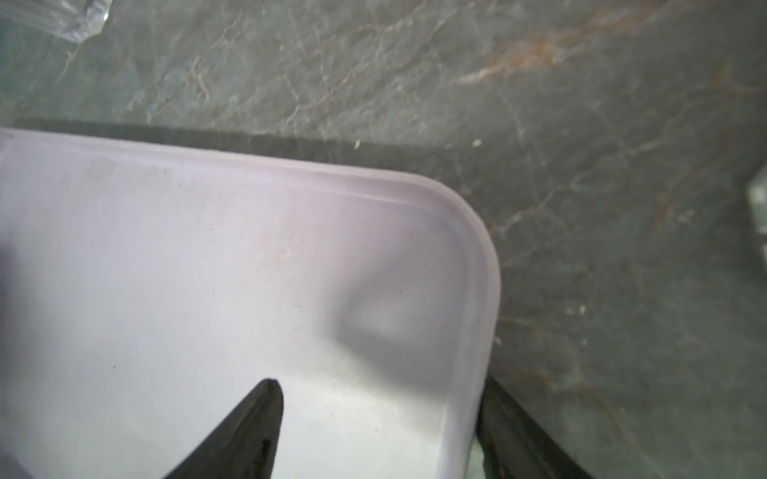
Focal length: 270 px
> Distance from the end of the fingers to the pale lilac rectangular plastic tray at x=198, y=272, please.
Roughly 10.5 cm.
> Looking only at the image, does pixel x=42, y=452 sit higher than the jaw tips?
No.
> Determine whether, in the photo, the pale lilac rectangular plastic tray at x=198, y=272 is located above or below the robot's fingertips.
Above.
